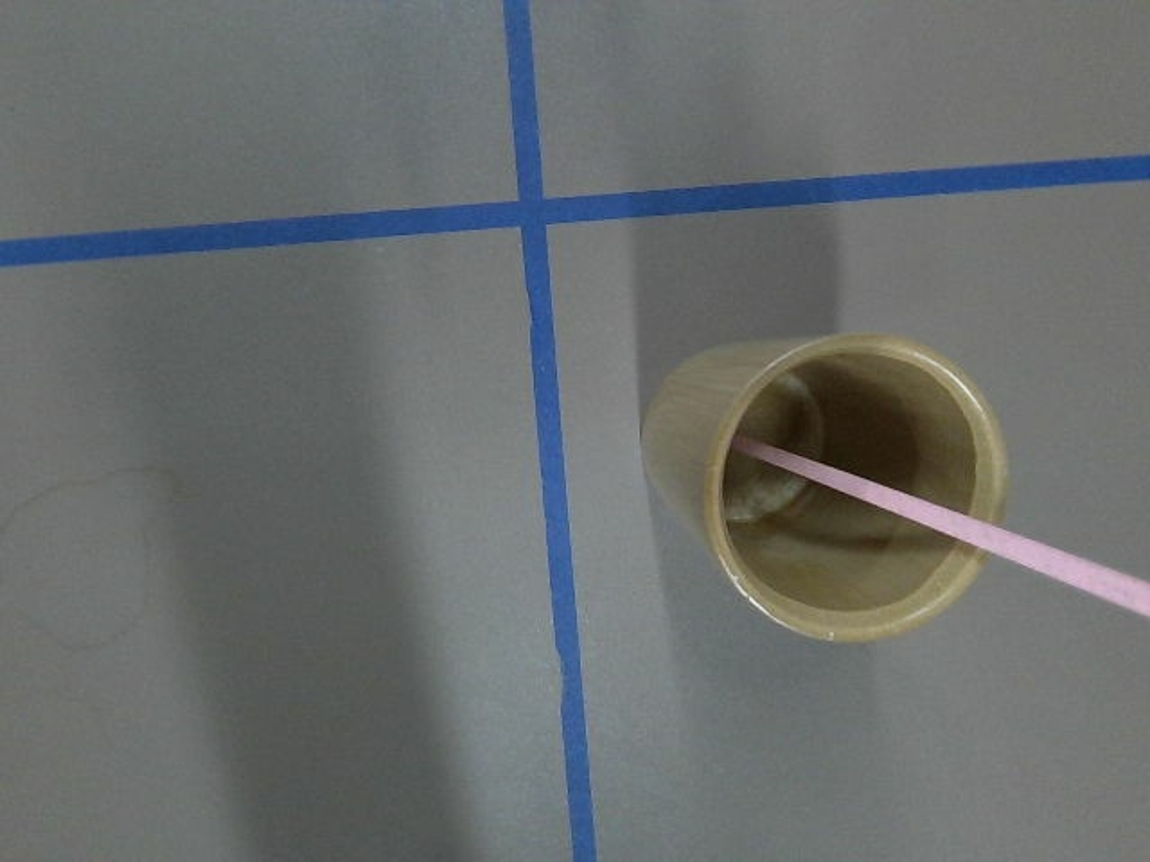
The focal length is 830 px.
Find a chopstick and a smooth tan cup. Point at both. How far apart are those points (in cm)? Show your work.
Chopstick: at (933, 523), depth ≈ 22.1 cm
Smooth tan cup: at (690, 451), depth ≈ 23.6 cm
Difference across the image ≈ 6.5 cm
Depth difference = 23.6 - 22.1 = 1.5 cm
Distance = sqrt(difference across the image^2 + depth difference^2) = sqrt(6.5^2 + 1.5^2) = 6.7 cm
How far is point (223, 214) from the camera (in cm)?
32.2
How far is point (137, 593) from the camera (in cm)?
33.8
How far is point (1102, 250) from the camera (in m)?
0.339
